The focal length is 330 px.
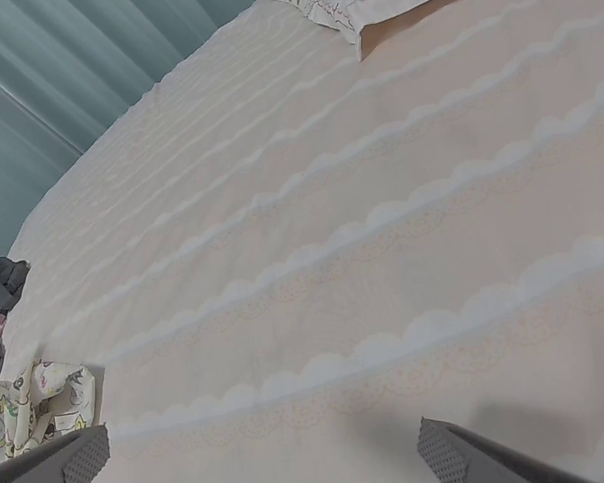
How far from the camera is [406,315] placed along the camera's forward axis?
0.160 metres

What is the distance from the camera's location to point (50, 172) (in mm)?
1531

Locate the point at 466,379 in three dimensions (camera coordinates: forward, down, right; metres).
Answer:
(0.128, 0.057, 0.071)

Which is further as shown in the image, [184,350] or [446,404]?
[184,350]

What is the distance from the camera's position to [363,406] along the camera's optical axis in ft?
0.470

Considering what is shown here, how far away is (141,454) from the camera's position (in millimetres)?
187

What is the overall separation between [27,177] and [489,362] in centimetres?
218.3

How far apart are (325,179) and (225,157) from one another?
6.43 inches

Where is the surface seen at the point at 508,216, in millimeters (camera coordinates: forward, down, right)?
(160, -14, 107)

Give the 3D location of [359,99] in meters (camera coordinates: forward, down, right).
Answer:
(0.292, -0.129, 0.054)

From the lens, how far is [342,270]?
196 millimetres

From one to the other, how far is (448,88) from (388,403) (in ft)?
0.750

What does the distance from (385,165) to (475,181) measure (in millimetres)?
64

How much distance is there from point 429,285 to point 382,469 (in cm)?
8.9

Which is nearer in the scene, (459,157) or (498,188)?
(498,188)

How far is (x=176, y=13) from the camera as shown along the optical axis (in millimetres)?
1210

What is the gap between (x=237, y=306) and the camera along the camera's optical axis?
22.3 centimetres

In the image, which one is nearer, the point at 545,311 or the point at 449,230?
the point at 545,311

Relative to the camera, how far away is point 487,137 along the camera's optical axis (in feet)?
0.642

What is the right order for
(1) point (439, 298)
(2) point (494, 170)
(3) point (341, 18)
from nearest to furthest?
(1) point (439, 298) → (2) point (494, 170) → (3) point (341, 18)

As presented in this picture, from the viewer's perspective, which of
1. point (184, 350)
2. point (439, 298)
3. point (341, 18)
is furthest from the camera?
point (341, 18)

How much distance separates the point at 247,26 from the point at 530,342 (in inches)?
36.19

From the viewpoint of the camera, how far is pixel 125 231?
1.347 feet
